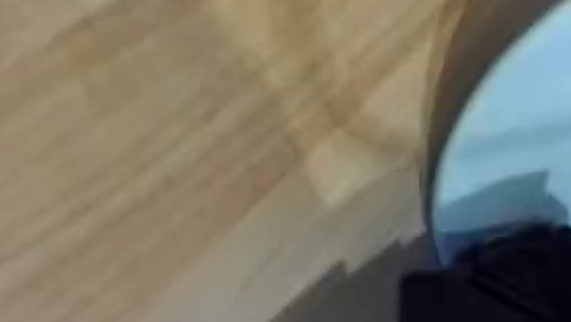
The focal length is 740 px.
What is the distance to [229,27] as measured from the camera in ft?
0.388

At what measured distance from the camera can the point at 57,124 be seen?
4.02 inches

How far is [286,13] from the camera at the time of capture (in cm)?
12.6

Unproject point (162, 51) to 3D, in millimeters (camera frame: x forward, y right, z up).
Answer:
(111, -17, 16)

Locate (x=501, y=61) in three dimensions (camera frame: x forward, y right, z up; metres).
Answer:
(0.172, 0.051, 0.024)

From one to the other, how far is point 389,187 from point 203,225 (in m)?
0.052

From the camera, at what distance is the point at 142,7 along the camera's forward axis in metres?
0.106

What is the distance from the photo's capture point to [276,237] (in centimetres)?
14.0

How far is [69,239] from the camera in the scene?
0.356ft

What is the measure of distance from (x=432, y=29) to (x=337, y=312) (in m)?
0.066

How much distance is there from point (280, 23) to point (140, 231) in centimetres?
4.1

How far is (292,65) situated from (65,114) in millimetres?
43

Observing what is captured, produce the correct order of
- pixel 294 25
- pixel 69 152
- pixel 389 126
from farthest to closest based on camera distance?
1. pixel 389 126
2. pixel 294 25
3. pixel 69 152

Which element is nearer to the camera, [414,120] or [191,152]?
[191,152]

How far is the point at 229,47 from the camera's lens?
0.119 metres

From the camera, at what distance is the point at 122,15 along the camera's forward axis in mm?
104

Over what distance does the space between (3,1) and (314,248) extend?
0.078 metres

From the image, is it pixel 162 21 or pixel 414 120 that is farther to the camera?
pixel 414 120

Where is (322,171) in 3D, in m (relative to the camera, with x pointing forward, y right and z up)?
(0.145, 0.008, -0.002)

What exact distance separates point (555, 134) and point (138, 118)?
0.350ft

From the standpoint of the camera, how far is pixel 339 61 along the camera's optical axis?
0.139 m

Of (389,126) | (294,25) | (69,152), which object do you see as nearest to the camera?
(69,152)
